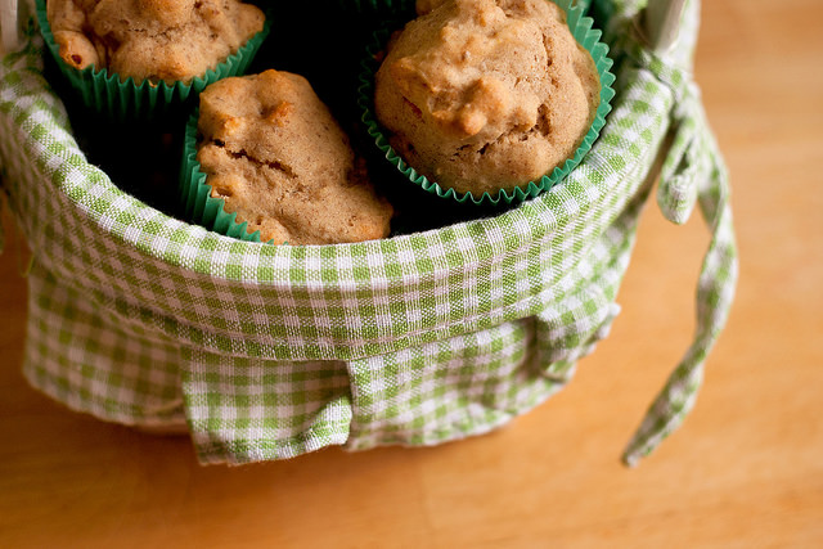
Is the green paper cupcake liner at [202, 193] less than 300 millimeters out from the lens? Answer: Nope.
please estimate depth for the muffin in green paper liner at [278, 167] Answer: Maybe 15.0 inches.
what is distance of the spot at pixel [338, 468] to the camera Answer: Roughly 17.4 inches from the viewpoint.
